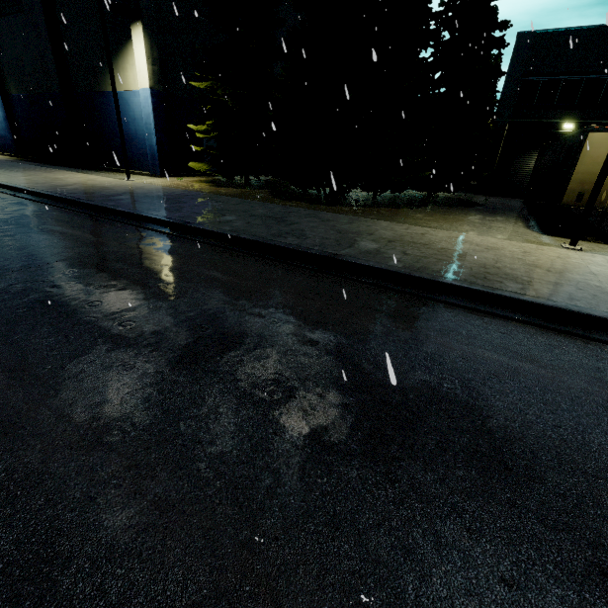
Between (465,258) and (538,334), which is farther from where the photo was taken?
(465,258)

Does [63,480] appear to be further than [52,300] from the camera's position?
No

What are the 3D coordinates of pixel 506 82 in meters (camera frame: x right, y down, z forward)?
(13.98, -15.28, 21.61)

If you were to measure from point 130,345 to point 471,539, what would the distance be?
411cm

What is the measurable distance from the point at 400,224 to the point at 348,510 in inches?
403

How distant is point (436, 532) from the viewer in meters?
2.32

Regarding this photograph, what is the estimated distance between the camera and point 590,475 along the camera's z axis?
283 centimetres

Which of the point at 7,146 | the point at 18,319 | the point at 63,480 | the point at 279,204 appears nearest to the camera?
the point at 63,480

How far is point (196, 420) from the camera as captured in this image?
10.2 feet

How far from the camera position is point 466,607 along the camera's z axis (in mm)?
1951

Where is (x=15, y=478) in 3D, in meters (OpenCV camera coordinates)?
(-2.25, 1.36, 2.48)

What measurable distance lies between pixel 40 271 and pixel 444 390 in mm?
7421

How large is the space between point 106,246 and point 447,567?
28.7ft

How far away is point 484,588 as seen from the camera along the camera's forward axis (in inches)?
80.3

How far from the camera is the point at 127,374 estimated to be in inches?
144

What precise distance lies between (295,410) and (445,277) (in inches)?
181

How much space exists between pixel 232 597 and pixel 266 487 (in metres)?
0.70

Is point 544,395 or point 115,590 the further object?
point 544,395

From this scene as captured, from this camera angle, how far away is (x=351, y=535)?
2271 mm

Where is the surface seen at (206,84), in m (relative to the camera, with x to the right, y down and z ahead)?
(-5.77, -12.96, 18.48)

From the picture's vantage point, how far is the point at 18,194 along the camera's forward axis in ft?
43.0

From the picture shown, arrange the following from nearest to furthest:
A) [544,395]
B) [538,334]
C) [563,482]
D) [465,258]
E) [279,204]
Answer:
1. [563,482]
2. [544,395]
3. [538,334]
4. [465,258]
5. [279,204]

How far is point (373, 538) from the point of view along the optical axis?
7.43 feet
